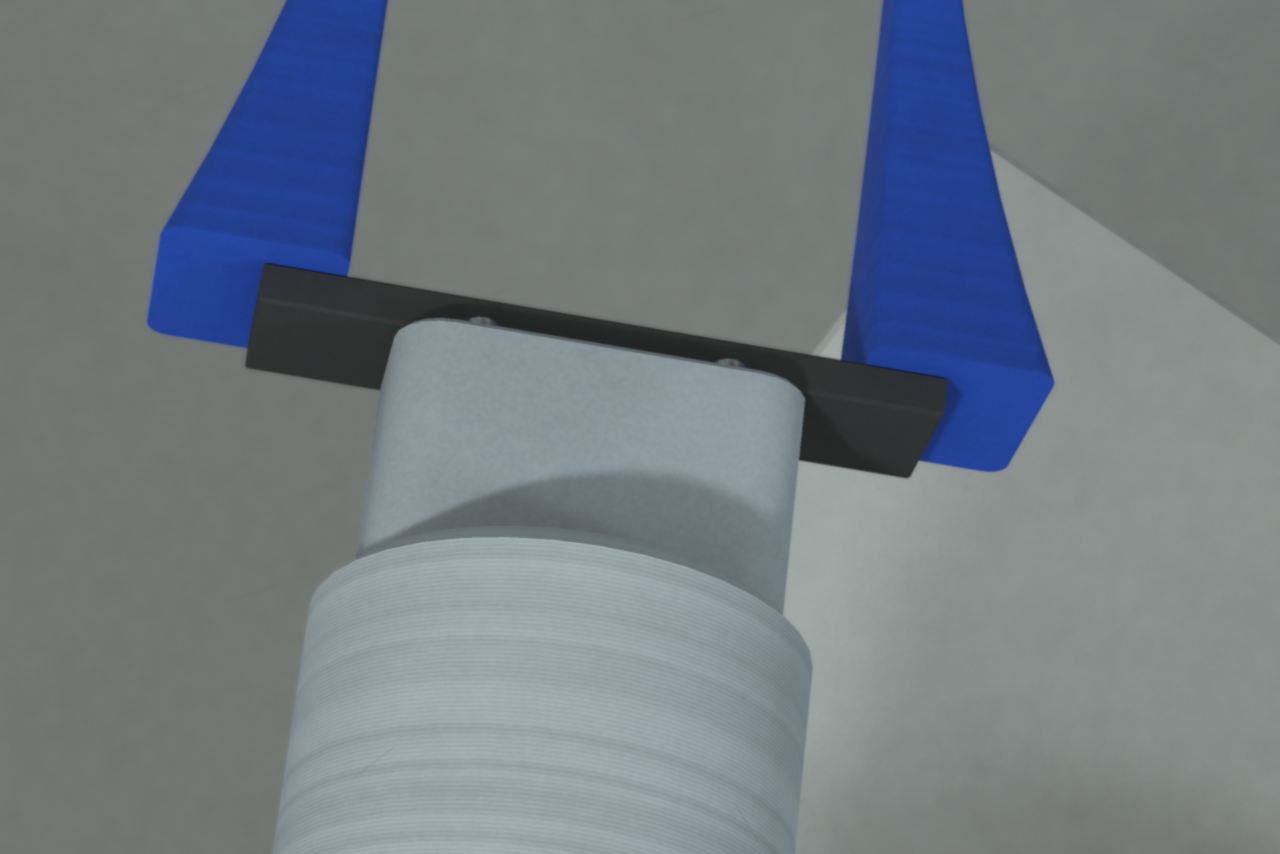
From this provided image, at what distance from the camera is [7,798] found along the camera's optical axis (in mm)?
1906

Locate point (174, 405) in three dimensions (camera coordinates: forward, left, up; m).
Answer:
(1.949, 0.193, 0.009)

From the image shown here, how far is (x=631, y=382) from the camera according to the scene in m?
0.626

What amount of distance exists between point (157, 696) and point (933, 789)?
36.89 inches

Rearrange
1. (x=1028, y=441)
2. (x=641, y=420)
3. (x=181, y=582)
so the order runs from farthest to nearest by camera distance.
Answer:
(x=181, y=582), (x=1028, y=441), (x=641, y=420)

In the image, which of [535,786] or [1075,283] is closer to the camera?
[535,786]

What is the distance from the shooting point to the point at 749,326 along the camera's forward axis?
194.7 centimetres

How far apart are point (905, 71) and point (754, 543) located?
0.081 meters

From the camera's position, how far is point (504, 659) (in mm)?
589

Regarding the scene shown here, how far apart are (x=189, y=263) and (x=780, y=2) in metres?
1.366

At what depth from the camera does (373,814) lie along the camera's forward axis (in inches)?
23.08

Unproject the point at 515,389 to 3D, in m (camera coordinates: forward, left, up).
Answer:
(0.623, 0.017, 0.005)

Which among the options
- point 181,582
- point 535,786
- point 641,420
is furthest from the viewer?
point 181,582

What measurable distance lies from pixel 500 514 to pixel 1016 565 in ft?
1.396

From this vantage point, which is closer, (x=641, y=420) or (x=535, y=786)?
(x=535, y=786)

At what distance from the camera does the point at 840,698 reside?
102.2 centimetres

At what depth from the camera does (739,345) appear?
0.637 meters

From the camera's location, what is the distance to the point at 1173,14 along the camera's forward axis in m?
1.976

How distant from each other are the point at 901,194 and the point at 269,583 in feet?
4.243

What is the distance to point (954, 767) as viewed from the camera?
1.017 meters

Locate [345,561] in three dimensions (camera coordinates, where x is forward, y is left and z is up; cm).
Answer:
(192.7, 12.1, -5.5)

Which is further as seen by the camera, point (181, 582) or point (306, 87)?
point (181, 582)
